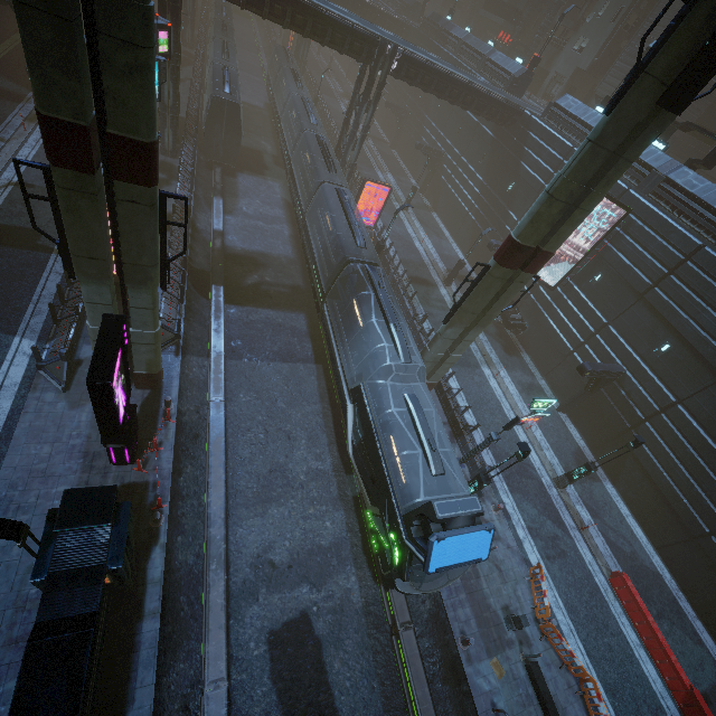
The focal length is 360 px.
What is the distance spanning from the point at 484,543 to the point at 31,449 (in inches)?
618

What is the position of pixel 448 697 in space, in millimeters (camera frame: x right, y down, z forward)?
(3245, 12233, 12898)

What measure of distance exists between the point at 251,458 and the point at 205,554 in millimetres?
4120

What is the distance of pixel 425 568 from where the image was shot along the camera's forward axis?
1086 centimetres

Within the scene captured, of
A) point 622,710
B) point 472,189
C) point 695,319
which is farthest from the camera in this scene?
point 472,189

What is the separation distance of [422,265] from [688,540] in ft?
81.3

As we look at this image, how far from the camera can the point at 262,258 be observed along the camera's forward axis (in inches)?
1002

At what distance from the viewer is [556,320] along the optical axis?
26344 millimetres

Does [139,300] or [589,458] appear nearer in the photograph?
[139,300]

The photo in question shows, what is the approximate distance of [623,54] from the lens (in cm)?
3378

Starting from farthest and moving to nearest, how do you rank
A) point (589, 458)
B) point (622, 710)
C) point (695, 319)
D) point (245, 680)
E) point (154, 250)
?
point (589, 458) → point (695, 319) → point (622, 710) → point (245, 680) → point (154, 250)

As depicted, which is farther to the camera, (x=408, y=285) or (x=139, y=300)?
(x=408, y=285)

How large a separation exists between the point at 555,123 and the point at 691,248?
50.5 feet

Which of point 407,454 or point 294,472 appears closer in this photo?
point 407,454

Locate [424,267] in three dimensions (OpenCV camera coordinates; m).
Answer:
(5.82, -7.87, 31.30)

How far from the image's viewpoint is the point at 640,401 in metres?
21.2

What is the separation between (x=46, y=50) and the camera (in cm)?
680

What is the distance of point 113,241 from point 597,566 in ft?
81.9

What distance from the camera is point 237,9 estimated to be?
75.2 m

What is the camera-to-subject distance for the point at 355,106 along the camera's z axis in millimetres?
28672

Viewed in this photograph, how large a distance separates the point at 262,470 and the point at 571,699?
15.0 m

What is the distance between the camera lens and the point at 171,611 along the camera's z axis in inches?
451

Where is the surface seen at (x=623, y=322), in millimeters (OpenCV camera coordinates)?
(16653, -2209, 22438)
